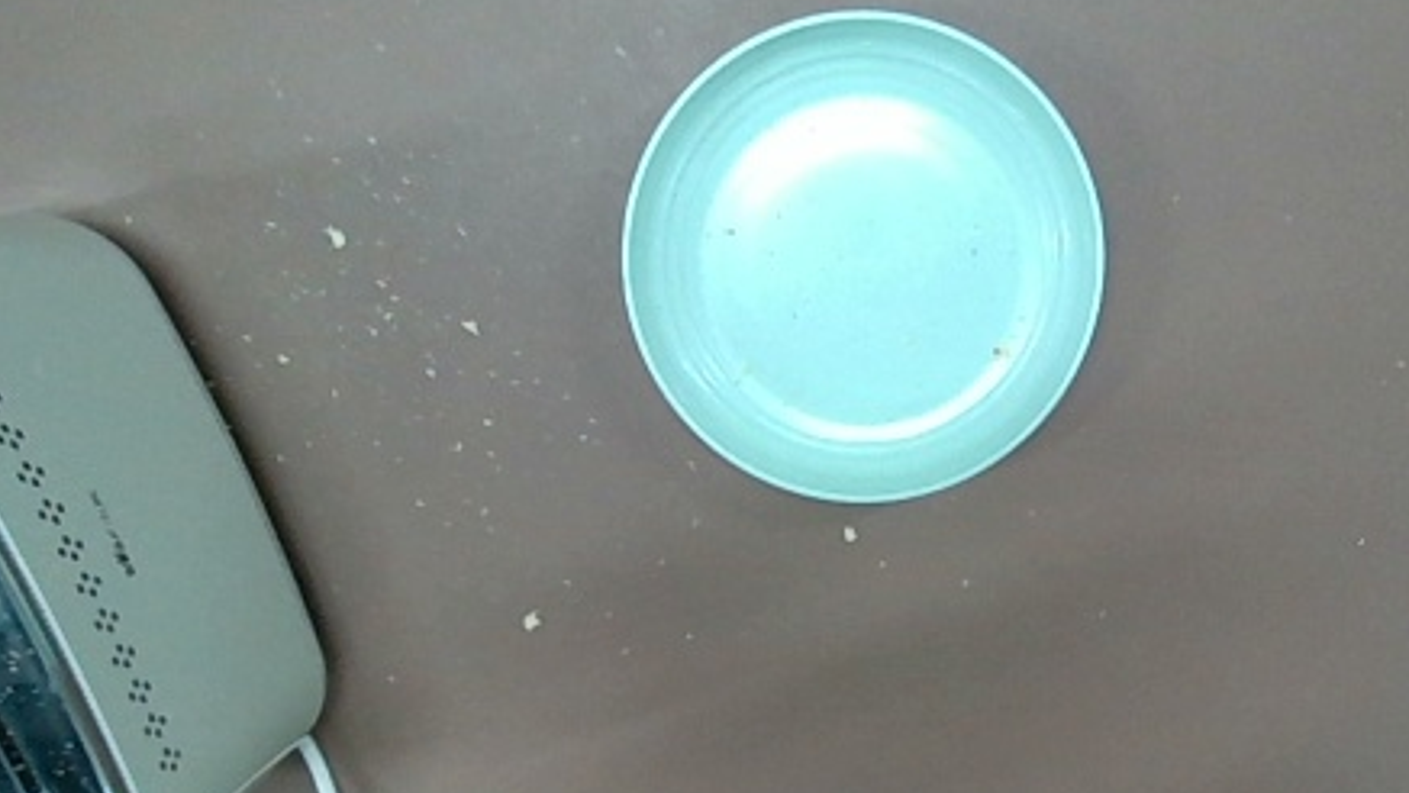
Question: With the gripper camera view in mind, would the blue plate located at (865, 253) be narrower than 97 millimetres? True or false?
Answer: False.

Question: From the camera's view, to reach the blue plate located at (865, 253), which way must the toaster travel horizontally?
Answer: Right.

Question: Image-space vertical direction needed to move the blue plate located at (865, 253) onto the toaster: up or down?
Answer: Down.

